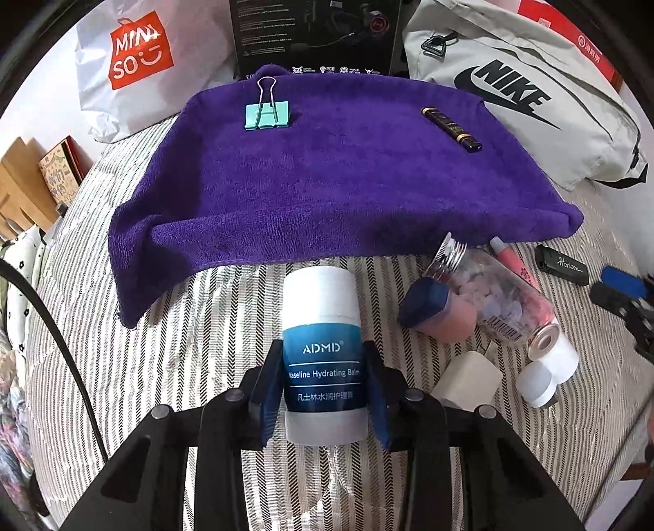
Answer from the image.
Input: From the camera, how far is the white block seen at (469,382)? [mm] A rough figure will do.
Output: Approx. 95 millimeters.
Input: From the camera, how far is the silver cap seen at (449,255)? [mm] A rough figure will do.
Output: Approx. 119 millimeters.
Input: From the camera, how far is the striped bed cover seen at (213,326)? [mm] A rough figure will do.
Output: Approx. 132 millimeters.
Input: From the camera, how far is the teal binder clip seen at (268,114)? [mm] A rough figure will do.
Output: Approx. 193 millimeters.
